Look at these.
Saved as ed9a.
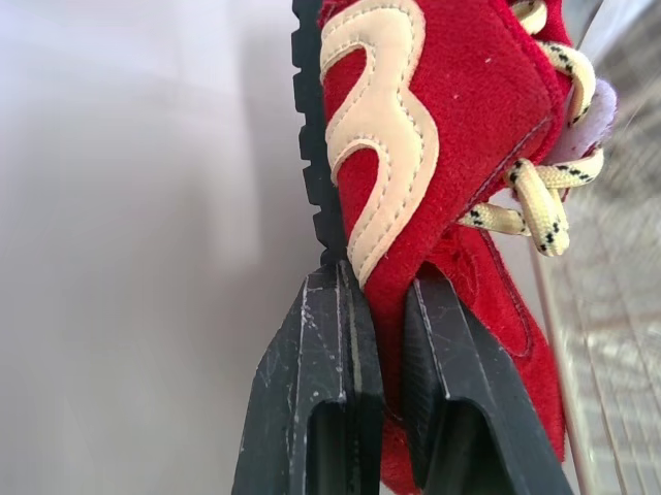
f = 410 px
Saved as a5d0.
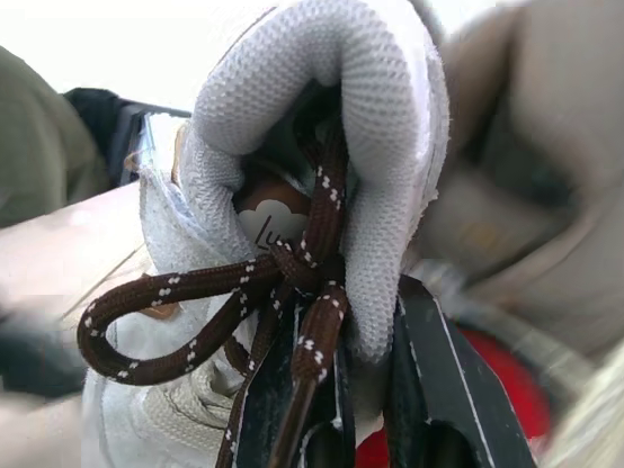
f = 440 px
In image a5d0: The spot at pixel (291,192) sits 8.0 centimeters from the camera.
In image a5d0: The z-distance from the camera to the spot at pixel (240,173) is 7.7 centimeters.
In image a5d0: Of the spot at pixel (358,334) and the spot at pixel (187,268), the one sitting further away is the spot at pixel (187,268).
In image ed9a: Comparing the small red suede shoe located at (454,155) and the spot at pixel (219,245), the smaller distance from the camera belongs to the small red suede shoe located at (454,155).
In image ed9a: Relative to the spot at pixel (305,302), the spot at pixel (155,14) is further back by 7.2 centimeters.
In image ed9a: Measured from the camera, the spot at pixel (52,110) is 11.4 centimeters away.
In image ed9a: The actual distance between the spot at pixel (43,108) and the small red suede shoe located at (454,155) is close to 11.3 centimeters.
